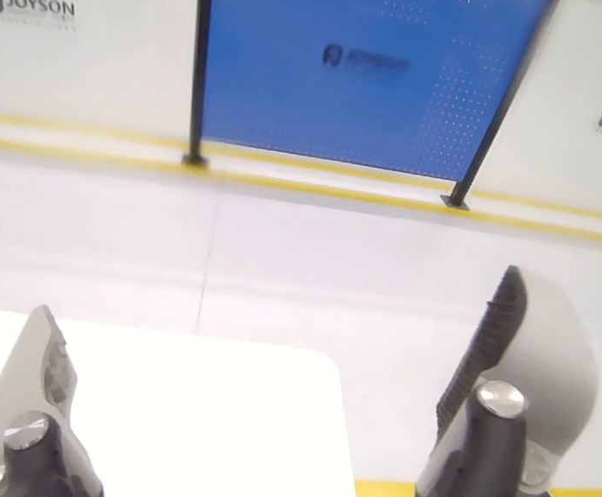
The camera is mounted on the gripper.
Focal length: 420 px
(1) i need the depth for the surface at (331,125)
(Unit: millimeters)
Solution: roughly 2110 millimeters
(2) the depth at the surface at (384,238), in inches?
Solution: roughly 75.2 inches
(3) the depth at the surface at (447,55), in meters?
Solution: roughly 1.968 meters
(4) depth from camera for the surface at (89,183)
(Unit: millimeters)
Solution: roughly 1780 millimeters
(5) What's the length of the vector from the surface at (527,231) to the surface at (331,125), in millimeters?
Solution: roughly 1163 millimeters
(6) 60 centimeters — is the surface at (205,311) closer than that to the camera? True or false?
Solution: false
